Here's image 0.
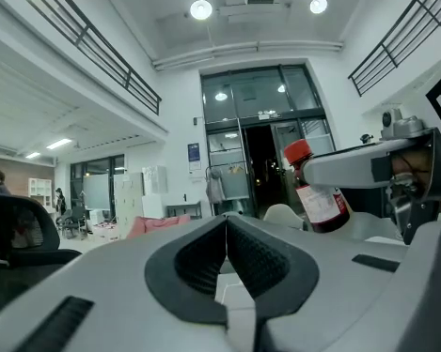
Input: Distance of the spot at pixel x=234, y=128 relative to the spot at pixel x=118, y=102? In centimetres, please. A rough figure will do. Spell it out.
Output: Two hundred seventy-six centimetres.
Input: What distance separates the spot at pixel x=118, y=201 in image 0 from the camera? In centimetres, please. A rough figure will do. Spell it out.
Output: Three hundred twenty-nine centimetres.
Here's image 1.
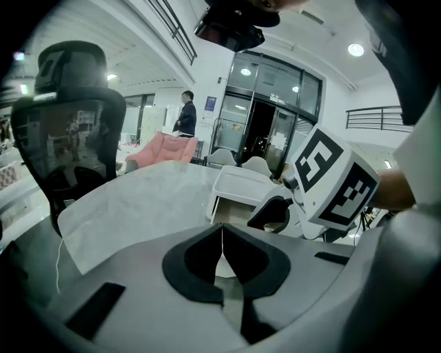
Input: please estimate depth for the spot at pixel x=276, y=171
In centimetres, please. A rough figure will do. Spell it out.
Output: Three hundred seventy-three centimetres.
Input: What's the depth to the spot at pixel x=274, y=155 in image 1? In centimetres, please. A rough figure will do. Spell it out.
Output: Three hundred fifty-six centimetres.
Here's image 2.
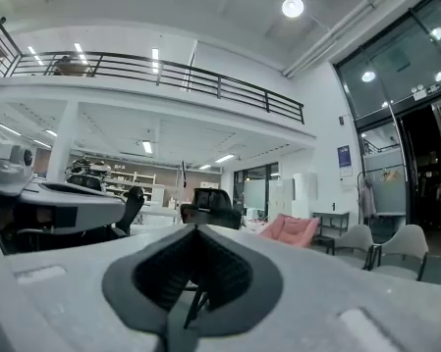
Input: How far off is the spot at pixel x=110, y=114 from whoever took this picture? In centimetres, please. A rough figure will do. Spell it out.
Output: Two hundred sixty-nine centimetres.
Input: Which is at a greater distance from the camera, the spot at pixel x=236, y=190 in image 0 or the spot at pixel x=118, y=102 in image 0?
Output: The spot at pixel x=236, y=190 in image 0.
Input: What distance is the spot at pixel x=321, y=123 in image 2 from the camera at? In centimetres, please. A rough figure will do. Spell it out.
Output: Three hundred fifty centimetres.
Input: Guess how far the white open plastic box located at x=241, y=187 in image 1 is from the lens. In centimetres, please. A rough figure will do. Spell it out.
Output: Thirty-three centimetres.
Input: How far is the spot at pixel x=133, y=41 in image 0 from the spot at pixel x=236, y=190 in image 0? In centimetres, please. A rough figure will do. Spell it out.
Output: Four hundred seventy centimetres.
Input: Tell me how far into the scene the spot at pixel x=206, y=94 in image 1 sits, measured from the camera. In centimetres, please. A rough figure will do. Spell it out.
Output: Two hundred eighty-one centimetres.
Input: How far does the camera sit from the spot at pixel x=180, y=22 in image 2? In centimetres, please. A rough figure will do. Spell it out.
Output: Two hundred fifty-two centimetres.
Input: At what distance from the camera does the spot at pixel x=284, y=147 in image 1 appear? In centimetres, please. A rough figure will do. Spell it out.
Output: Three hundred forty-two centimetres.
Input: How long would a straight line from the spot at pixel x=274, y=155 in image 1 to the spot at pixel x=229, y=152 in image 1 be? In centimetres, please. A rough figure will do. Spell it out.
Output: Two hundred fifty-eight centimetres.
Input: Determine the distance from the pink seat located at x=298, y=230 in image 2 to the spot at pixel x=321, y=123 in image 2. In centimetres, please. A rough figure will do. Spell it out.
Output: Three hundred ten centimetres.
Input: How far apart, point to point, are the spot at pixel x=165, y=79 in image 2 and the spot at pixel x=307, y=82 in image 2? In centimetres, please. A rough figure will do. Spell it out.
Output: Four hundred seven centimetres.
